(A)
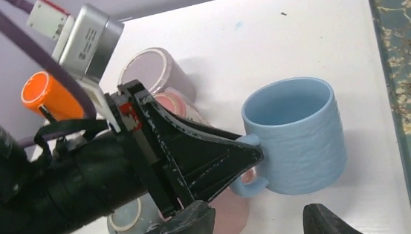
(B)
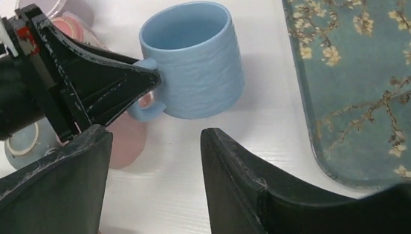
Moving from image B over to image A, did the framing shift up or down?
Up.
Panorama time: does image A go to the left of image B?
Yes.
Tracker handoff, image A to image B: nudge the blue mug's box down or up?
Up.
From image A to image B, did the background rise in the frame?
Yes.
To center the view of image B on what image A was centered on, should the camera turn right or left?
Left.
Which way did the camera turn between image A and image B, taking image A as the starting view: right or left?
Right.
